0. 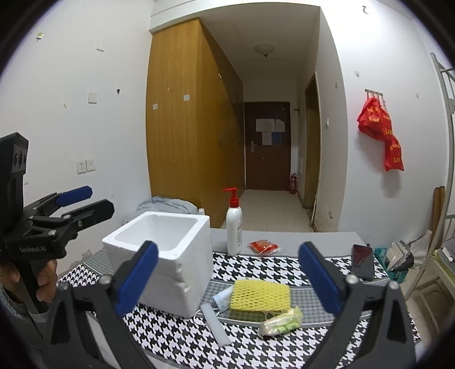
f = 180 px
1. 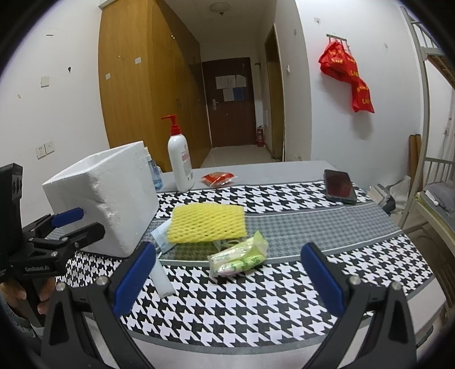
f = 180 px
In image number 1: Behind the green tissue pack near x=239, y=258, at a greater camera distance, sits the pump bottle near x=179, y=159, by 199 mm.
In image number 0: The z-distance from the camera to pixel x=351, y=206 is 1176 mm.
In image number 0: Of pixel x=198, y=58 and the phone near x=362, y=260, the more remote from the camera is pixel x=198, y=58.
